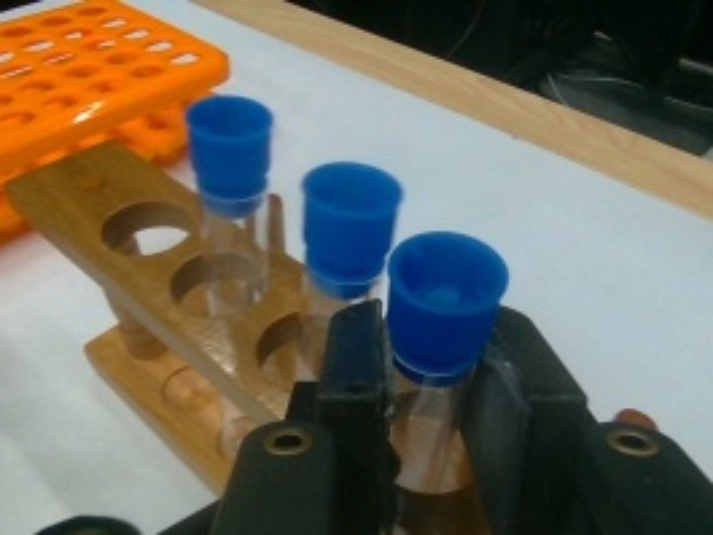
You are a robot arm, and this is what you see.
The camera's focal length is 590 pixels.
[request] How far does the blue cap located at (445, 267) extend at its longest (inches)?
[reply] 0.8 in
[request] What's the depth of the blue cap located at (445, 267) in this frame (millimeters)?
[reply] 77 mm
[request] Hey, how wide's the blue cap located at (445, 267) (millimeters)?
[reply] 14 mm
